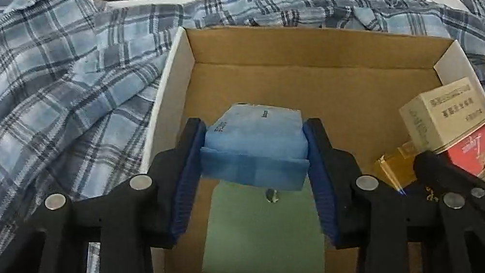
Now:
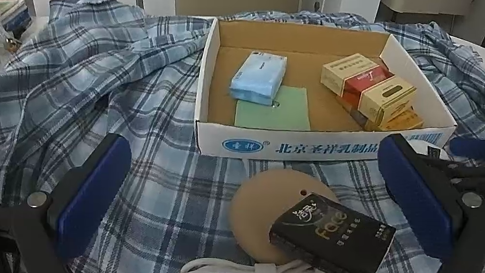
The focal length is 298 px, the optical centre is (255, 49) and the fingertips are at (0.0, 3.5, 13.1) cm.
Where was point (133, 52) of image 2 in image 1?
[71, 85]
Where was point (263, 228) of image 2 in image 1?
out of view
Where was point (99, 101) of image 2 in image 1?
[27, 192]
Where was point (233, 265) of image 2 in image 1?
out of view
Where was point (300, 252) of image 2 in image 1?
out of view
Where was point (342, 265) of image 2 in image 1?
out of view
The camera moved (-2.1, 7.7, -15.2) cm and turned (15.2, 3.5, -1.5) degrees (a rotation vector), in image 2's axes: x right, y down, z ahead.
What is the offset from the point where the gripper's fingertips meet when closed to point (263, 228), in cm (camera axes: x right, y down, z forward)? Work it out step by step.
In image 1: out of view, so can't triangulate
Depth by eye ≈ 16.8 cm
Right of the camera ≈ 0.5 cm
Down from the camera ≈ 11.6 cm
From the fingertips = (right, down, depth) - fingertips = (0.5, 11.6, 16.8) - (0.0, 3.5, 13.1) = (0.5, 8.1, 3.7) cm
Would the fingertips close on that exact spot? no
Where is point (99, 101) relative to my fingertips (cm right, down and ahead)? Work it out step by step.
In image 1: (27, 192)
Lens distortion: too large to triangulate
Depth by eye ≈ 25.3 cm
Right of the camera ≈ -14.8 cm
Down from the camera ≈ 5.0 cm
From the fingertips = (right, down, depth) - fingertips = (-14.8, 5.0, 25.3) - (0.0, 3.5, 13.1) = (-14.8, 1.5, 12.2) cm
Would the fingertips close on that exact spot? no
